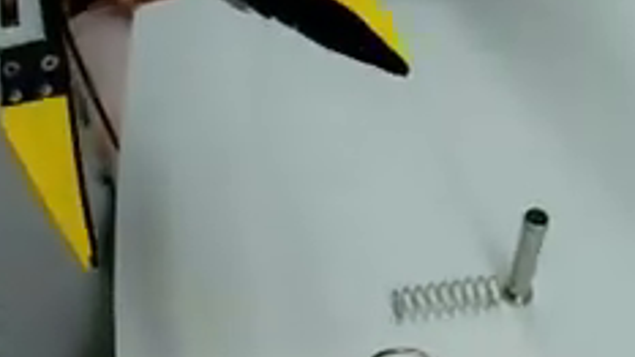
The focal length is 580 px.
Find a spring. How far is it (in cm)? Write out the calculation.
Pixel: (453, 298)
Endpoints: (394, 305), (500, 292)
Apparent size = sqrt((500 - 394)^2 + (305 - 292)^2) = 107 px
Real size: about 5.4 cm
Distance = focal length * real size / apparent size = 580 * 5.4 / 107 = 29.3 cm
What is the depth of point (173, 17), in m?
0.50
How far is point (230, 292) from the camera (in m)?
0.29
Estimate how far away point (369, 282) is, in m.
0.30
